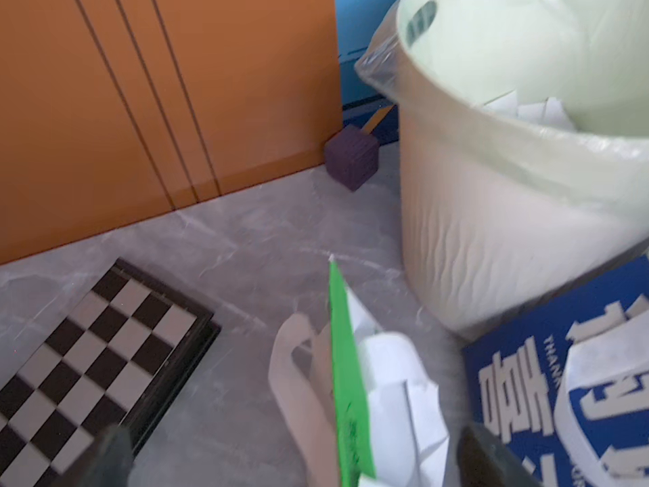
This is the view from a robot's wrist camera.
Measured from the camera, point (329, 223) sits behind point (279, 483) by 16.6 centimetres.
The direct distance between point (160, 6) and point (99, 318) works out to 33.7 centimetres.
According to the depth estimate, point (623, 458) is 30.7 centimetres from the camera.
